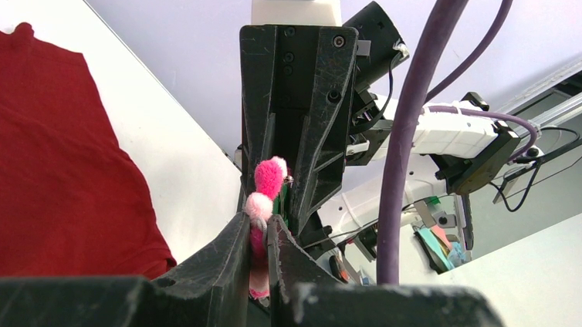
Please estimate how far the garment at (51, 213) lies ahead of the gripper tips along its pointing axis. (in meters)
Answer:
0.094 m
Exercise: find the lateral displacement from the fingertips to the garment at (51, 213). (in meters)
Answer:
Left by 0.208 m
